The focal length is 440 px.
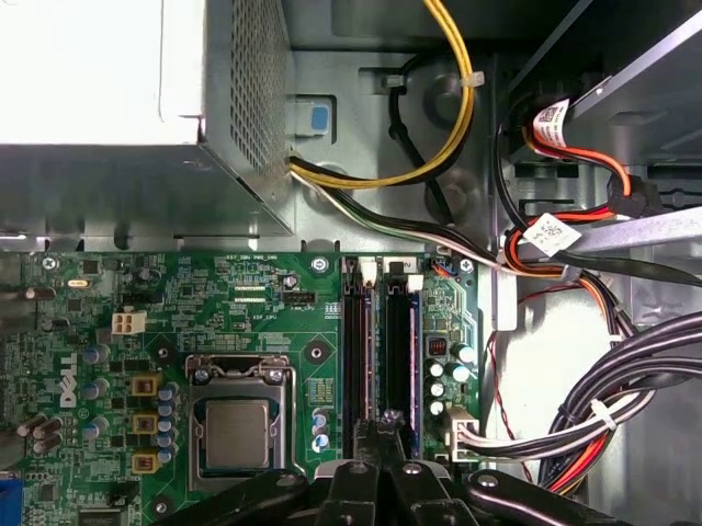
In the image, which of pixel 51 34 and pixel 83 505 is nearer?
pixel 51 34

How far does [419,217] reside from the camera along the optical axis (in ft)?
0.748

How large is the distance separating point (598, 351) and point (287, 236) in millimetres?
178

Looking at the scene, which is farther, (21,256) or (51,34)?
(21,256)

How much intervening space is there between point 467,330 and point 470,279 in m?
0.025

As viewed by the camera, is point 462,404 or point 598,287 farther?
point 462,404

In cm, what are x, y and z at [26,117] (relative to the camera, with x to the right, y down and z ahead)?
(-5.6, -2.6, 7.4)

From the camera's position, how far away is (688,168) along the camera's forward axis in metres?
0.227

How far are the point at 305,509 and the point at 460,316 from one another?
14.1 cm

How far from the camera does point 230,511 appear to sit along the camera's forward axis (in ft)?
0.283

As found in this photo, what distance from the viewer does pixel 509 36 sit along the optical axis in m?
0.212

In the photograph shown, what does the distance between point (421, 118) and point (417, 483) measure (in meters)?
0.187

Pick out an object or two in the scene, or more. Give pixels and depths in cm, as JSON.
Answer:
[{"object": "CPU socket", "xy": [236, 429], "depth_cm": 20.6}]

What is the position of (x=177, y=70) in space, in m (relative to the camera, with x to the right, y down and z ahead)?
(-0.030, -0.034, 0.075)

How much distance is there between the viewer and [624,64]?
133 mm

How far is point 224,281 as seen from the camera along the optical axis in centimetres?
21.5

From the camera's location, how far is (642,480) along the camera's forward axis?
0.770 ft

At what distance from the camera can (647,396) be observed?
6.32 inches
